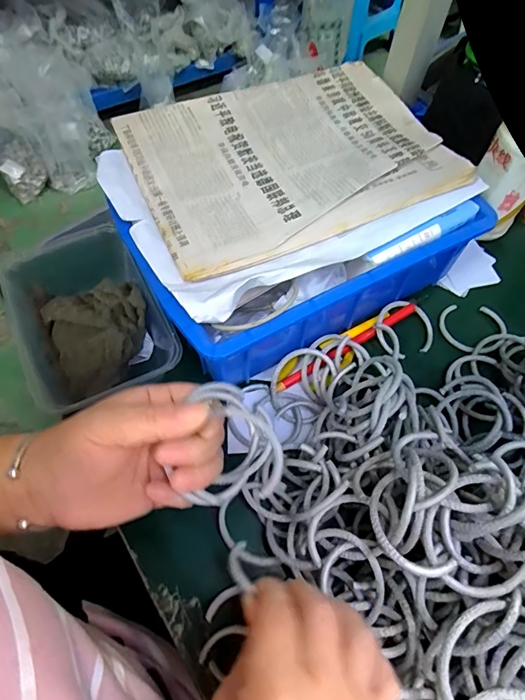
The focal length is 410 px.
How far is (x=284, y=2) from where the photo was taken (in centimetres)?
149.5

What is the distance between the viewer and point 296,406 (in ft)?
1.166

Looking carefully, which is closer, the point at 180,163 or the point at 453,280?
the point at 180,163

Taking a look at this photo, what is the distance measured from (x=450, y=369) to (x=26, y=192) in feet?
5.248

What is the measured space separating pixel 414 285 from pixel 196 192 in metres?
0.222

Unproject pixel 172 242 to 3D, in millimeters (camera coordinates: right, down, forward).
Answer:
(-71, -84, 324)

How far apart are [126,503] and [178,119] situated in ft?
1.103

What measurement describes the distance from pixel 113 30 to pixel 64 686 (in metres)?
1.937

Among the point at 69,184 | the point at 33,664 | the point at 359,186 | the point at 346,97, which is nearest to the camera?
the point at 33,664

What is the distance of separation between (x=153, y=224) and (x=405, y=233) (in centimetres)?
20.8

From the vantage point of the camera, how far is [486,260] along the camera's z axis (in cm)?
45.7

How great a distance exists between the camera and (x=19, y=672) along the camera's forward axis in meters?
0.171

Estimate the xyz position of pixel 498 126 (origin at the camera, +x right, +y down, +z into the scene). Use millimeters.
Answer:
(222, -210, 389)

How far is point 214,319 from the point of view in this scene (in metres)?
0.297

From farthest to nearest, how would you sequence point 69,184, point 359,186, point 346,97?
point 69,184 → point 346,97 → point 359,186

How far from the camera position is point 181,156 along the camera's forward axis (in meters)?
0.369

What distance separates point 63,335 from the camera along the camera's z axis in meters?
0.340

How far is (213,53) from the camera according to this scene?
1.580m

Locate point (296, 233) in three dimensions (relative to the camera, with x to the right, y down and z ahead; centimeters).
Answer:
(2.7, -9.4, 33.3)

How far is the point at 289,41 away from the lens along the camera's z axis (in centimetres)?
153.8

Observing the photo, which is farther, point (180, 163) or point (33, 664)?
point (180, 163)

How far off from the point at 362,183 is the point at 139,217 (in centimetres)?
18.9

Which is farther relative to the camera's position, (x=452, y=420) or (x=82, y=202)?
(x=82, y=202)
